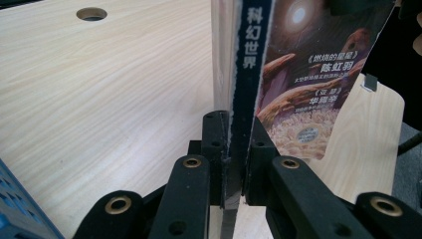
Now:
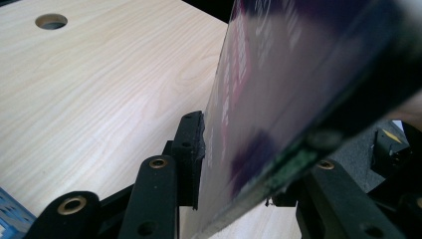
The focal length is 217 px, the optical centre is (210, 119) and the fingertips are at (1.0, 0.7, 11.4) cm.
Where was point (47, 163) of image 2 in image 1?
[66, 152]
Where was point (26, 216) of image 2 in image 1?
[32, 210]
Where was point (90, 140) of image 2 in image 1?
[116, 132]
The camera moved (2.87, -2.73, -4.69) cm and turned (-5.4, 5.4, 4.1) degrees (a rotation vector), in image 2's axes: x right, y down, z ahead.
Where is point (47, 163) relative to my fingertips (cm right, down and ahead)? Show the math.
Same point in image 1: (66, 152)
Lens distortion: small
With the camera's turn undone = (66, 152) rotated by (5.4, -5.4, -4.1) degrees = (39, 144)
Parallax in y = 144 − 163 = -19 px
Pixels from centre = 144 − 119 = 25 px
Depth = (focal length × move down − pixels from centre × move ahead) / parallax = (217 × (-2.73) − 25 × (-4.69)) / (-19) = (-592.41 − (-117.25)) / (-19) = -475.16 / (-19) = 25.0 cm
Right of the camera ≈ -19.1 cm
Down from the camera ≈ 5.1 cm
Offset = (right, down, depth) − fingertips = (-19.1, 5.1, 25.0) − (1.0, 0.7, 11.4) = (-20.1, 4.4, 13.6) cm
Between the fingers? no
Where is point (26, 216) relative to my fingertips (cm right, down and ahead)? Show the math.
Same point in image 1: (32, 210)
Lens distortion: small
With the camera's turn undone = (32, 210) rotated by (5.4, -5.4, -4.1) degrees = (10, 207)
Parallax in x = 10 − 26 = -16 px
Pixels from centre = 10 − 210 = -200 px
Depth = (focal length × move right − pixels from centre × move ahead) / parallax = (217 × 2.87 − (-200) × (-4.69)) / (-16) = (622.79 − 938) / (-16) = -315.21 / (-16) = 19.7 cm
Right of the camera ≈ -16.9 cm
Down from the camera ≈ 8.9 cm
Offset = (right, down, depth) − fingertips = (-16.9, 8.9, 19.7) − (1.0, 0.7, 11.4) = (-17.9, 8.2, 8.3) cm
Between the fingers? no
